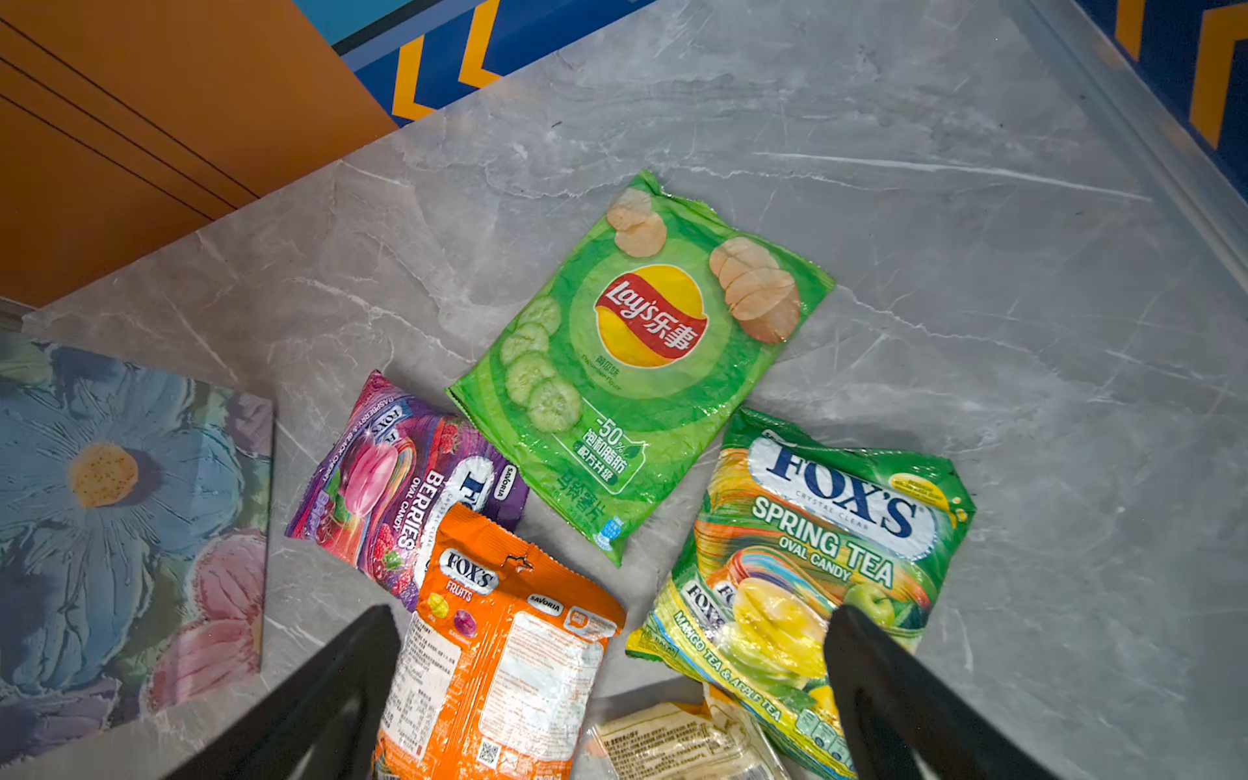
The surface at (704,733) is 1.2 inches above the floor.
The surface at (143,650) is 3.3 inches above the floor.
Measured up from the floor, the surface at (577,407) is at 0.7 inches.
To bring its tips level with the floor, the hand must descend 7.7 inches.
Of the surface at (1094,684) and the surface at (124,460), the surface at (1094,684) is lower.
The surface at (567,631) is 1.3 inches above the floor.
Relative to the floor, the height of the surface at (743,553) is 1.3 inches.
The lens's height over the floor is 11.7 inches.
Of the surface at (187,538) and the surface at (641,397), the surface at (187,538) is higher.
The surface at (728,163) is 0.0 inches above the floor.
